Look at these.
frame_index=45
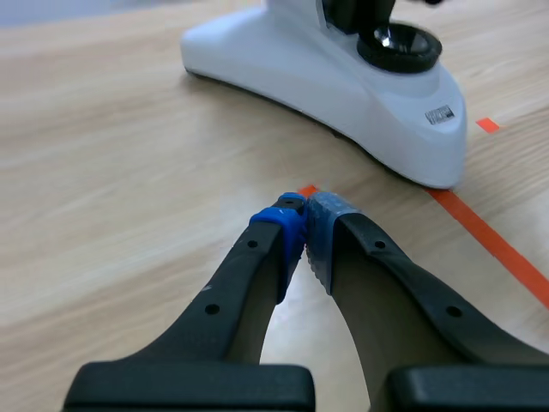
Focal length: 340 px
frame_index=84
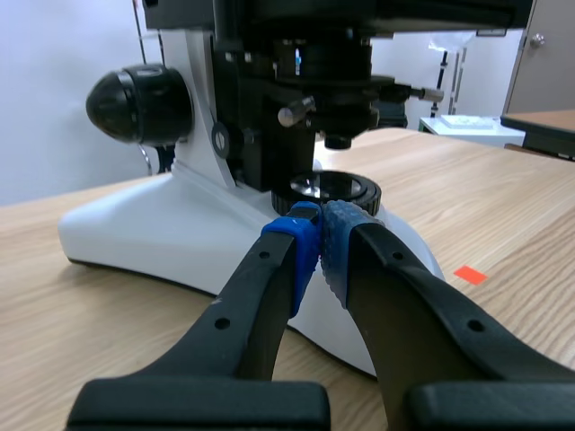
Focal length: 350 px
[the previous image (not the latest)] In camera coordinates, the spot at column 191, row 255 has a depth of 232 mm.
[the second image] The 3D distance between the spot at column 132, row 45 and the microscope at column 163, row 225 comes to 1317 mm.
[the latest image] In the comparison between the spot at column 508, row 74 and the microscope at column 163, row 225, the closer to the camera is the microscope at column 163, row 225.
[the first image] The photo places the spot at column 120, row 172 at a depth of 274 mm.
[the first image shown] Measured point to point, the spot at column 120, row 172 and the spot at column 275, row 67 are 161 mm apart.
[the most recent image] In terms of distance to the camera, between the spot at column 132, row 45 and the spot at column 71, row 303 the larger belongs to the spot at column 132, row 45.
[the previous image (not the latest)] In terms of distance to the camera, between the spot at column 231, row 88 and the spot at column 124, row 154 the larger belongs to the spot at column 231, row 88.
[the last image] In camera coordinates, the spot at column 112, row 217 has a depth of 254 mm.
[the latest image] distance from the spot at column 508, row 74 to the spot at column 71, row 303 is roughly 3508 mm
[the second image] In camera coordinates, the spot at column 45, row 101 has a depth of 1176 mm.
